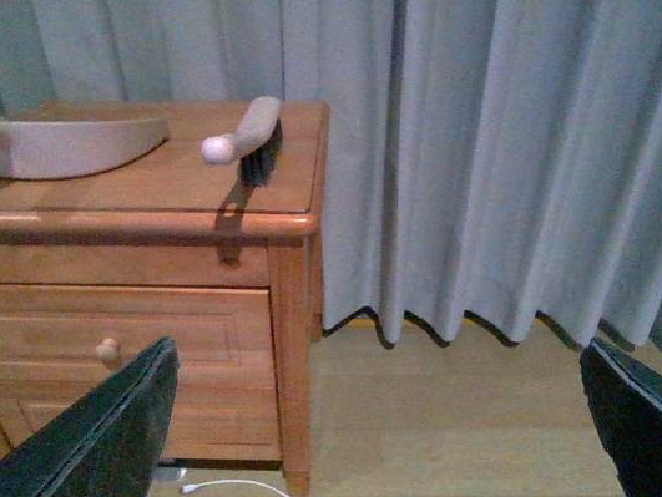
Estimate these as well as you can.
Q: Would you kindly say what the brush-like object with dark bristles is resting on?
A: It is resting on top of the chest of drawers.
Q: For this image, determine the depth of point (429, 481). Report lengths in meters.
A: about 0.789 m
Q: Determine whether point (127, 346) is positioned farther from the camera than the floor near (461, 439). Write 1 for yes and 0 for no.
A: 0
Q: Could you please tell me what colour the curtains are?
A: Light blue-grey
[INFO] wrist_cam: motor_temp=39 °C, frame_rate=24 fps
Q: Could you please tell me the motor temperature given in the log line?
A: 39 °C
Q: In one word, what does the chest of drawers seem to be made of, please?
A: Wood
